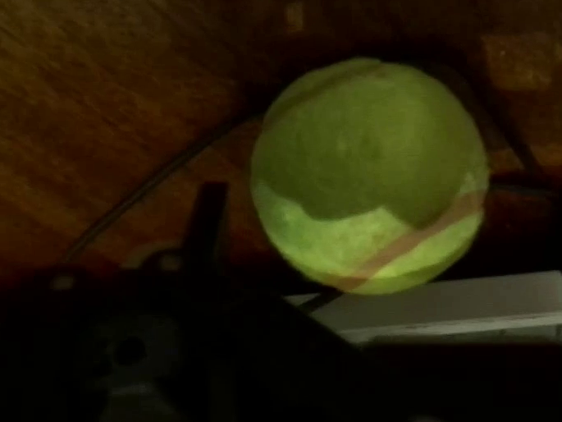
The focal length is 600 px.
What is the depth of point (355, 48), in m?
0.179
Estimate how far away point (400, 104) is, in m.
0.145
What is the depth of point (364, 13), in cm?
17.1
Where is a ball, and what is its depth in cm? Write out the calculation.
Location: (368, 171)
Endpoints: (251, 158), (486, 195)
Size in pixels = √((486 − 251)² + (195 − 158)²) = 238 px
Physical size ≈ 6.1 cm
Distance = focal length × physical size / size in pixels = 600 × 6.1 / 238 = 15.4 cm
